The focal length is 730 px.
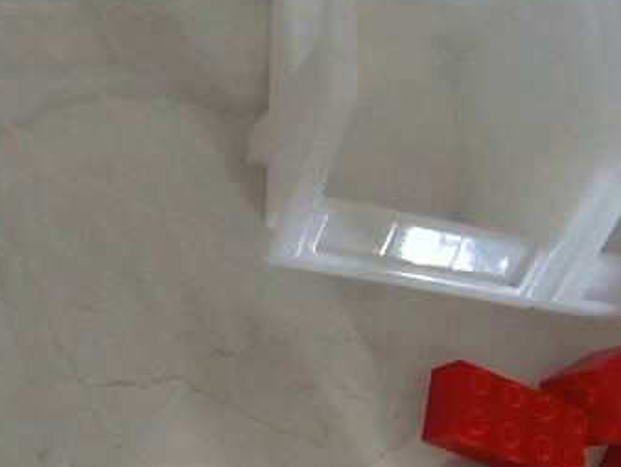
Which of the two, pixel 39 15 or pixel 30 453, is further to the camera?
pixel 39 15

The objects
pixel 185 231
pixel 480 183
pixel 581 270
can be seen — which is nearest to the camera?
pixel 185 231

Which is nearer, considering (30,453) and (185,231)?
(30,453)

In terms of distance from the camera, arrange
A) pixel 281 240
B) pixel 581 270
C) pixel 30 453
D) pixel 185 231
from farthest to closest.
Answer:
pixel 581 270
pixel 185 231
pixel 281 240
pixel 30 453

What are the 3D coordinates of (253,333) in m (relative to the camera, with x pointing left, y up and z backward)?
(0.022, -0.038, -0.278)

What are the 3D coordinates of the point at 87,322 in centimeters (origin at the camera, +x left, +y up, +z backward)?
(7.9, -3.1, -25.0)

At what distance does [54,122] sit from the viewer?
27.2 cm

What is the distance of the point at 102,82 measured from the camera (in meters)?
0.288

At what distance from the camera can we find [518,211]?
313 mm

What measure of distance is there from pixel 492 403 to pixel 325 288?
79 mm

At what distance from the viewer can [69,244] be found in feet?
0.844

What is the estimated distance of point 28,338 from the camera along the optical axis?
0.239m

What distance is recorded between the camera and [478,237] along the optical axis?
0.934 feet

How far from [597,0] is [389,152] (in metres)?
0.101

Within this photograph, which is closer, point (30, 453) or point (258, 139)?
point (30, 453)

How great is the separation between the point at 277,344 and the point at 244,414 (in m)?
0.031

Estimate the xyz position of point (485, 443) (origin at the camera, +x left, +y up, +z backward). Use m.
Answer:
(-0.067, -0.081, -0.284)

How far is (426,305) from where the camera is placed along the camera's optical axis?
0.321 metres

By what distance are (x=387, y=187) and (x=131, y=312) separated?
0.133m

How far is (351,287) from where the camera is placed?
0.306 meters

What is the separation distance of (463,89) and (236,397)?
19.5cm

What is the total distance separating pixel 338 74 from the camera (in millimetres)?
240

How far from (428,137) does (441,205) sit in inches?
1.36
